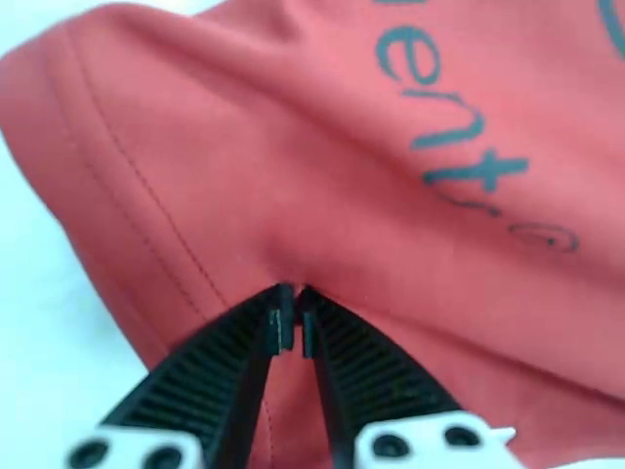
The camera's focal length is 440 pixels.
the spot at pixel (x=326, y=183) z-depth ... 4.8 inches
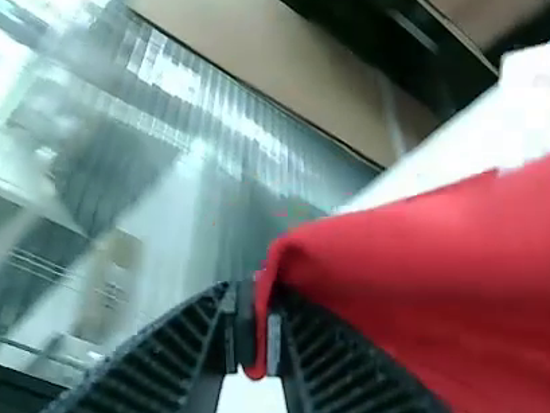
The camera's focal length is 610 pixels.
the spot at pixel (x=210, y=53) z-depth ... 62.0 inches
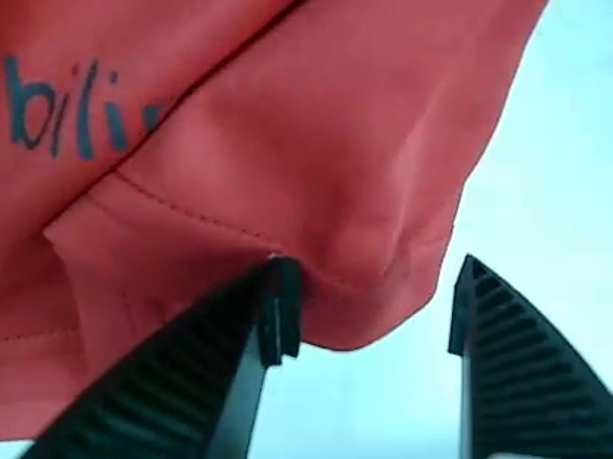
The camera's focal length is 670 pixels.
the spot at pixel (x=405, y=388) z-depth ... 7.6 inches
